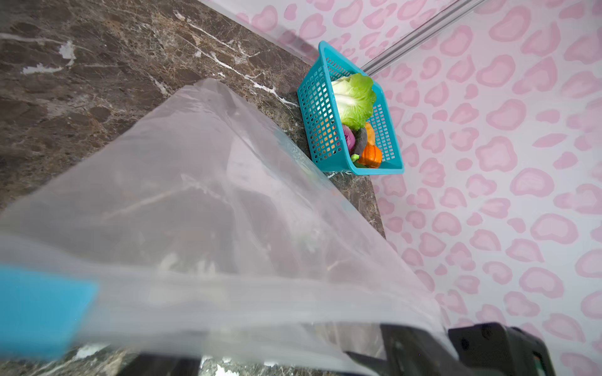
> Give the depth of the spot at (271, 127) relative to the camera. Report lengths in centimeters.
In camera coordinates, the spot at (271, 127) has a depth of 40.7 cm.
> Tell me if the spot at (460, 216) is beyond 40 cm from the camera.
yes
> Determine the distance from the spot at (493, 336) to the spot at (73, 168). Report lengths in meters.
The estimated distance from the spot at (73, 168) to the spot at (493, 336) is 0.351 m.
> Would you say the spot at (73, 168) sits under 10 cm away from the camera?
no
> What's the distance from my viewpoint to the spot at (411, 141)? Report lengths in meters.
The camera sees the spot at (411, 141) at a depth of 0.686 m.
